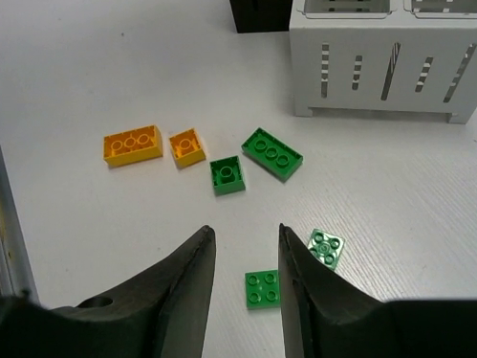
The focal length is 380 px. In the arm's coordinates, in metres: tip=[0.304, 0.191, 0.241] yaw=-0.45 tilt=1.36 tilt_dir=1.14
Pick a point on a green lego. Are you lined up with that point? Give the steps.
Green lego: at (275, 156)
Where the gripper would land if it went straight down: (281, 320)
Offset right in the picture ≈ -0.002 m
Offset up in the picture ≈ 0.169 m
Picture right, in the arm's axes = (cos(yaw), sin(yaw)) = (cos(-0.45), sin(-0.45)) = (0.900, -0.435)
Picture up, in the arm's axes = (-sin(yaw), cos(yaw)) = (0.435, 0.900)
Move = offset right × picture right + offset up × picture up = -0.002 × (0.900, -0.435) + 0.169 × (0.435, 0.900) = (0.072, 0.153) m
New position = tip + move = (0.304, 0.191) + (0.072, 0.153) = (0.376, 0.344) m
Distance to move = √(0.072² + 0.153²) = 0.169 m
Lined up (within 0.02 m)? 0.169 ≥ 0.02, so no
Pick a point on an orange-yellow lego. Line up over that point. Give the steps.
Orange-yellow lego: at (138, 145)
Where the gripper would land if it went straight down: (281, 320)
Offset right in the picture ≈ -0.162 m
Offset up in the picture ≈ 0.195 m
Picture right, in the arm's axes = (cos(yaw), sin(yaw)) = (cos(-0.45), sin(-0.45)) = (0.900, -0.435)
Picture up, in the arm's axes = (-sin(yaw), cos(yaw)) = (0.435, 0.900)
Move = offset right × picture right + offset up × picture up = -0.162 × (0.900, -0.435) + 0.195 × (0.435, 0.900) = (-0.061, 0.246) m
New position = tip + move = (0.304, 0.191) + (-0.061, 0.246) = (0.243, 0.437) m
Distance to move = √((-0.061)² + 0.246²) = 0.253 m
Lined up before moving (within 0.02 m)? 0.253 ≥ 0.02, so no
